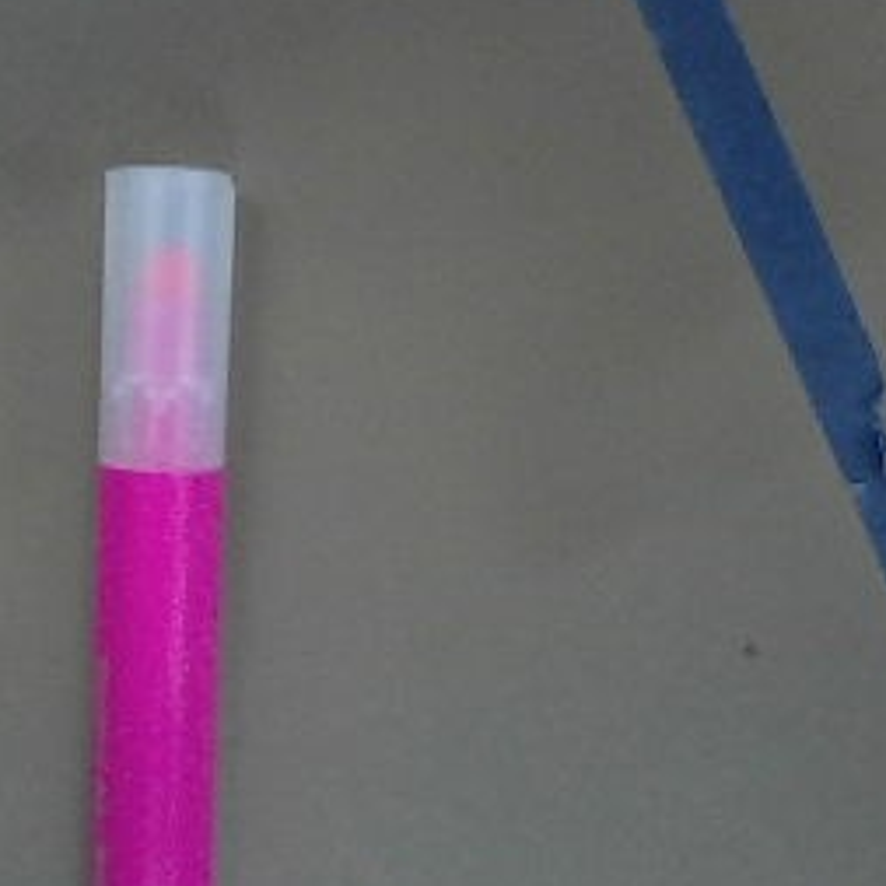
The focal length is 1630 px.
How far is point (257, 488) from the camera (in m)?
0.204
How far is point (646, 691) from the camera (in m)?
0.207
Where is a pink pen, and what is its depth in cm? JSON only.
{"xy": [169, 215], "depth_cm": 19.0}
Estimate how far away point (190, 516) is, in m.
0.193
